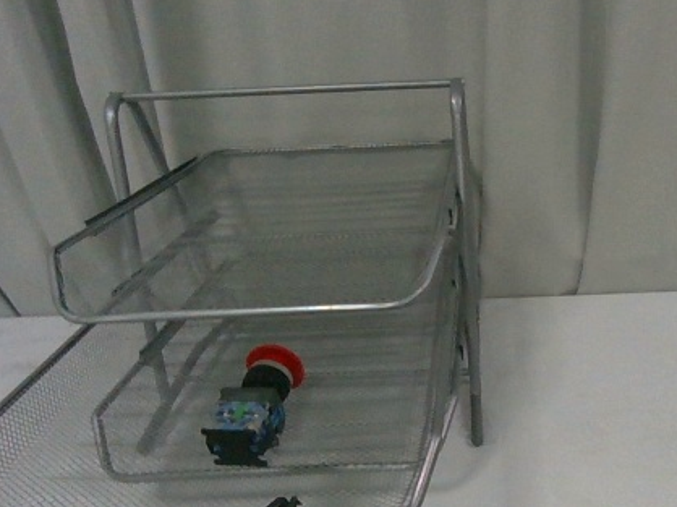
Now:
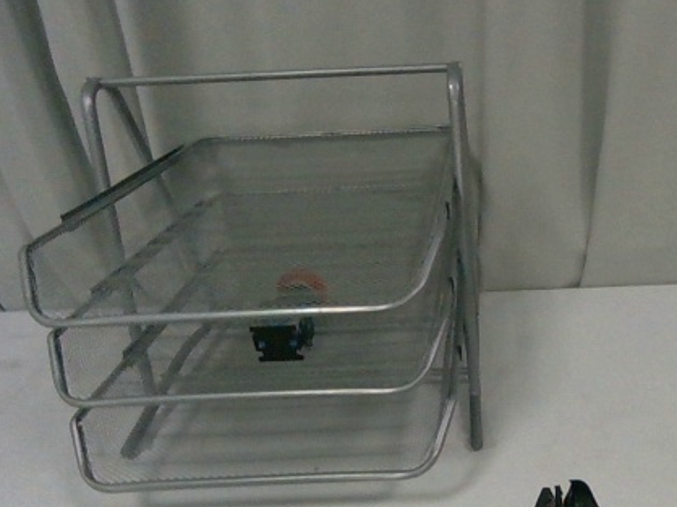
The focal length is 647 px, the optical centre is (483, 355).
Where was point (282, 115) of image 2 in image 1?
[292, 128]
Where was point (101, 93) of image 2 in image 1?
[123, 106]
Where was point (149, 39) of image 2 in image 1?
[167, 56]
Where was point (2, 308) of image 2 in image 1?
[18, 313]
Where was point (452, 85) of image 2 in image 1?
[455, 99]
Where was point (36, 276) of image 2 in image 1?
[63, 276]
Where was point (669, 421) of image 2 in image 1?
[662, 419]
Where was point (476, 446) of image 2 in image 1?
[477, 442]
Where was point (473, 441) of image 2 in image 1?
[474, 437]
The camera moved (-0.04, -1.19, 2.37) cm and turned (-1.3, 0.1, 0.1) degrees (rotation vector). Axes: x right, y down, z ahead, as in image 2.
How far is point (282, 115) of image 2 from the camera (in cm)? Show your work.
In image 1: (292, 128)
Lens distortion: small
Without the rotation = (292, 128) rotated by (1.3, -0.1, -0.1) degrees = (289, 112)
Shift in x = 289 - 282 = 7 px, too small to triangulate
Depth by eye ≈ 61.5 cm
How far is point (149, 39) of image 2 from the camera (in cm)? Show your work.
In image 1: (167, 56)
Lens distortion: small
Without the rotation = (167, 56) rotated by (1.3, -0.1, -0.1) degrees = (162, 38)
Shift in x = 162 - 149 = 13 px
Pixels from centre = 162 - 483 = -321 px
Depth = (focal length · move right - pixels from centre · move ahead) / shift = (647 · (-0.04) - (-321) · 2.37) / 13 = (-25.88 - (-760.77)) / 13 = 734.89 / 13 = 56.5 cm
